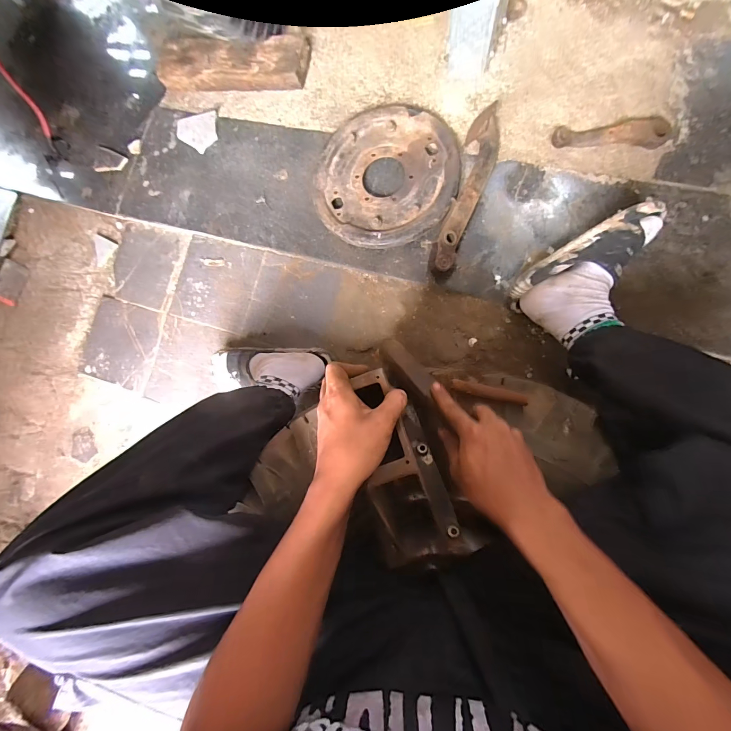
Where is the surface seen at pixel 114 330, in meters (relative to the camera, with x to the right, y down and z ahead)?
(-0.580, -0.082, 0.805)

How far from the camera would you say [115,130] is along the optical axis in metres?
0.802

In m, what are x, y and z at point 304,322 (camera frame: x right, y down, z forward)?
(-0.128, -0.091, 0.733)

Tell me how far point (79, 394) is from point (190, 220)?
486mm

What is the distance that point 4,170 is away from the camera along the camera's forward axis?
923mm

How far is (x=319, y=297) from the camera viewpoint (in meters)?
0.733

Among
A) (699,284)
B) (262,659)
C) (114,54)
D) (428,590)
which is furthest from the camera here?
(114,54)

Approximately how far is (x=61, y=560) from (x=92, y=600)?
0.046m

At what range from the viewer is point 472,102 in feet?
2.262

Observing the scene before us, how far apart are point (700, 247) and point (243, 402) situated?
81.5 centimetres

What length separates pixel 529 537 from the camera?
1.037ft

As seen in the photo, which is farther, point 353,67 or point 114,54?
point 114,54

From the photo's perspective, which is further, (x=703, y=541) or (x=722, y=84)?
(x=722, y=84)

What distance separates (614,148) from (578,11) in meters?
0.273

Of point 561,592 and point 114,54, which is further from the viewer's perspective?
point 114,54

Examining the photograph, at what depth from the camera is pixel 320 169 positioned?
2.328ft

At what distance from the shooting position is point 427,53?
2.309 feet

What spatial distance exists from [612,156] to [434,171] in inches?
12.84

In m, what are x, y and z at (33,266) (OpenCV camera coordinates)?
(-0.798, -0.238, 0.837)

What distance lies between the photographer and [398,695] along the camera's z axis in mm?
305

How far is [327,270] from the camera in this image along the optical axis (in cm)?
73.3

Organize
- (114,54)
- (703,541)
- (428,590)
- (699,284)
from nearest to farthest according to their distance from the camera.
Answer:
(703,541) → (428,590) → (699,284) → (114,54)

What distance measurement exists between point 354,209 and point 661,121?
1.841 feet
